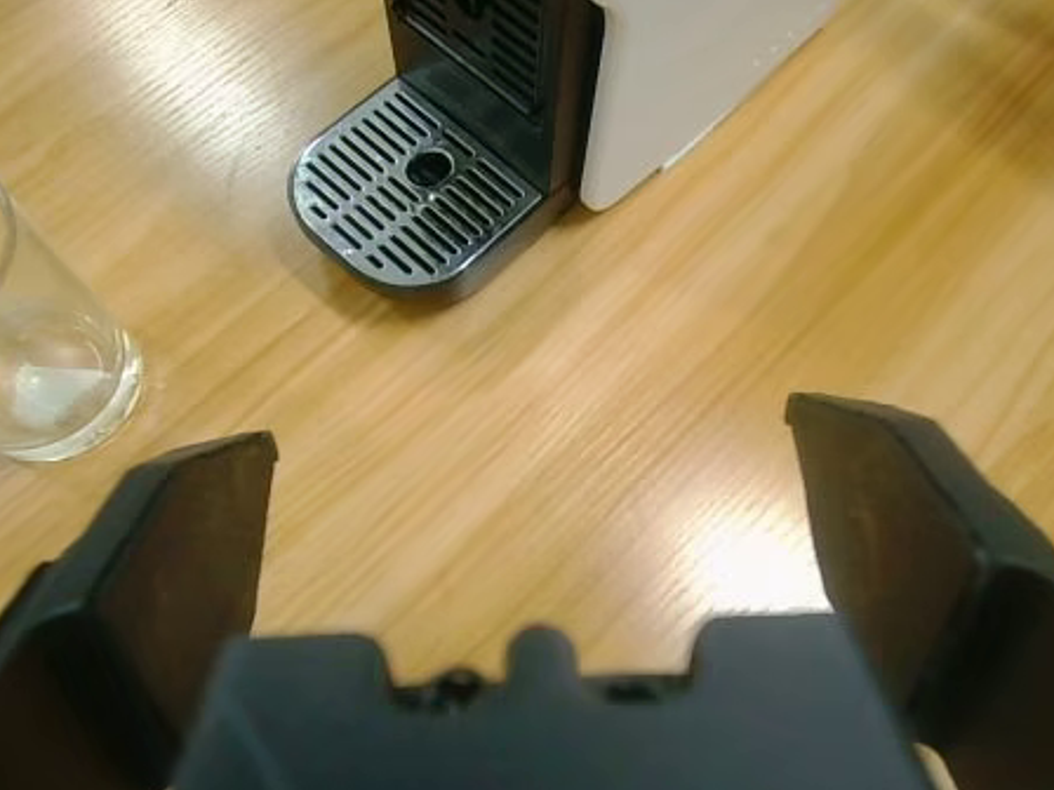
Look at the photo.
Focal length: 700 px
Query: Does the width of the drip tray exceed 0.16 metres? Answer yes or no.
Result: No.
